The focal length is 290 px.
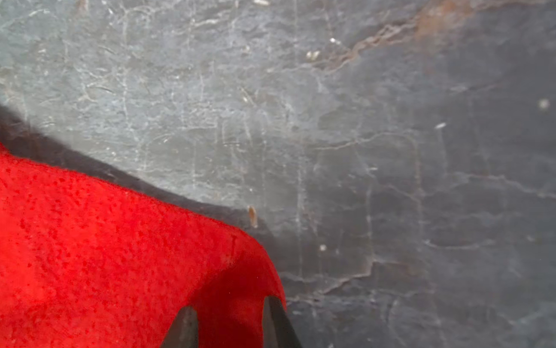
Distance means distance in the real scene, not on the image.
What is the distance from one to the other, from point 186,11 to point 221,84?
0.028m

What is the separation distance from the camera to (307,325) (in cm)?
10.2

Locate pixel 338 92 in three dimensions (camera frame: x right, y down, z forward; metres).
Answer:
(0.019, -0.025, 0.098)

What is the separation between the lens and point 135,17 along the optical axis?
0.099m

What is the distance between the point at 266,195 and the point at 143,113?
0.176 ft

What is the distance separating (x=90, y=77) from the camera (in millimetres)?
101

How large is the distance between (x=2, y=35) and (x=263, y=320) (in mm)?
148

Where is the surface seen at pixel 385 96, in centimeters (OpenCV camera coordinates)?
(3.3, -2.3, 9.8)

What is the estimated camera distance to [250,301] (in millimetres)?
96

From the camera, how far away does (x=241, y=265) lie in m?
0.096

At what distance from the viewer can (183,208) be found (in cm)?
10.2

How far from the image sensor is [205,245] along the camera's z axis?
0.313ft

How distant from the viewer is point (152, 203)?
96 mm

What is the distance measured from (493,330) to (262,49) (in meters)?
0.107

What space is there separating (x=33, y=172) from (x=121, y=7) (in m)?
0.068

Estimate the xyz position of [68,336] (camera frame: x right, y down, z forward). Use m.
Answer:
(-0.077, 0.056, 0.095)

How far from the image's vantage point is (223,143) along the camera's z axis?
10.0 cm

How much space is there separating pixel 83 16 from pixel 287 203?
0.103 m
